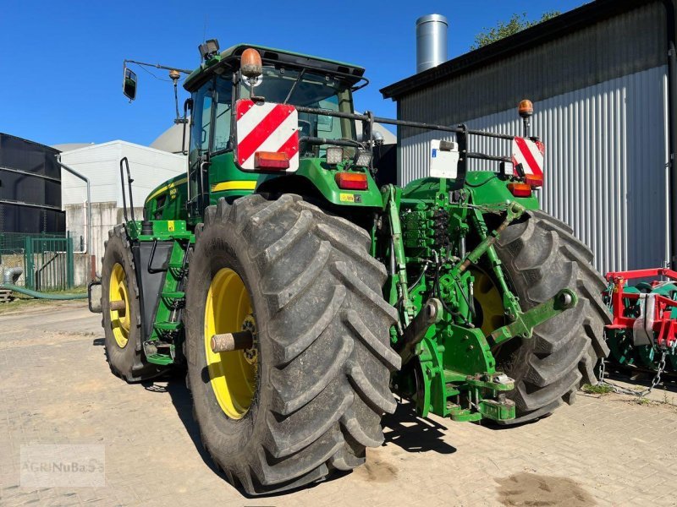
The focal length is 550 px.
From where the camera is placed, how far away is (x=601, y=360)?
5301 mm

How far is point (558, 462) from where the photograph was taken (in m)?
3.35

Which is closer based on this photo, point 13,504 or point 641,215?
point 13,504

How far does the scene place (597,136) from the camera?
27.7 feet

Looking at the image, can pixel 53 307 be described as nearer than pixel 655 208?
No

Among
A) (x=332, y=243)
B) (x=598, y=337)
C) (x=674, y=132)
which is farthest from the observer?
(x=674, y=132)

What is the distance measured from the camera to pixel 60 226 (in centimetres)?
2550

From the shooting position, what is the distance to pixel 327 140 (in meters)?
3.38

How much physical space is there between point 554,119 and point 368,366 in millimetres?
7832

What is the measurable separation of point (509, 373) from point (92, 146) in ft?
76.2

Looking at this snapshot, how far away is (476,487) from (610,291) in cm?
343

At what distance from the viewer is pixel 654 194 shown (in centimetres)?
765

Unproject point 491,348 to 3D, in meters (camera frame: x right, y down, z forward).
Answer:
(0.97, 0.60, 3.48)

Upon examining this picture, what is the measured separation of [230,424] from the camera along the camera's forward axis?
316 cm

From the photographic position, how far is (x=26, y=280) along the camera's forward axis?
19266 millimetres

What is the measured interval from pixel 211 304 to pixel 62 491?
1.34 meters

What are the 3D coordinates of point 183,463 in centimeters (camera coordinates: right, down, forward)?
(-98, 132, 345)

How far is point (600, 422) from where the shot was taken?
4.14 meters

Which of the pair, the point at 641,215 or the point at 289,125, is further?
the point at 641,215

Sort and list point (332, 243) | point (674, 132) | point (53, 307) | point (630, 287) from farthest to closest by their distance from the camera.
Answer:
point (53, 307), point (674, 132), point (630, 287), point (332, 243)

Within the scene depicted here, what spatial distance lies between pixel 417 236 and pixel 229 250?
117 centimetres

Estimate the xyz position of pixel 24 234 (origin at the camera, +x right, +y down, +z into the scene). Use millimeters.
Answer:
(-12014, -728, 20969)

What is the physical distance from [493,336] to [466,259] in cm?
48
